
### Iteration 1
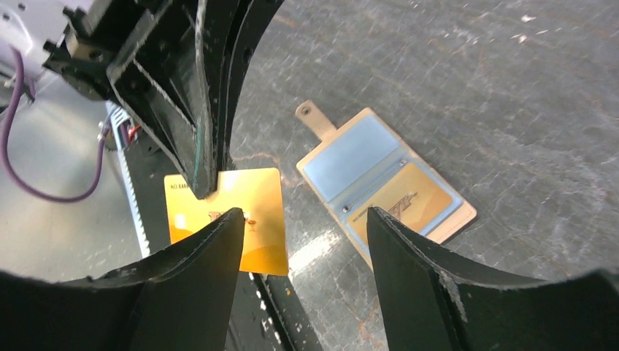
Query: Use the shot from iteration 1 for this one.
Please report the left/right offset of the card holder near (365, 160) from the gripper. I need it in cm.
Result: Just about 6.0 centimetres right.

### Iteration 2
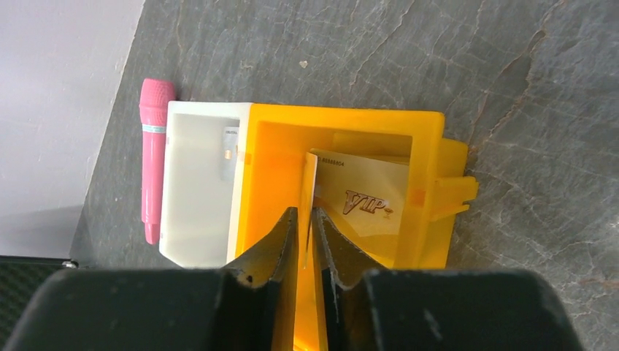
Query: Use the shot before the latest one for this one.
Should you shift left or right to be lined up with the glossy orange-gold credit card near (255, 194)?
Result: It's left for the glossy orange-gold credit card near (255, 194).
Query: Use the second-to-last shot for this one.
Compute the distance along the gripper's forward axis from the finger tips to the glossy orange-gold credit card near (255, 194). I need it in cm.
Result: 1.4 centimetres.
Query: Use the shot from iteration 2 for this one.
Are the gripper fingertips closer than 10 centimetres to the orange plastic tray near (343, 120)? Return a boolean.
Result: True
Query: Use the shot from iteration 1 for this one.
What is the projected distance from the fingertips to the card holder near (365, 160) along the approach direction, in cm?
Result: That'd be 13.6 centimetres.
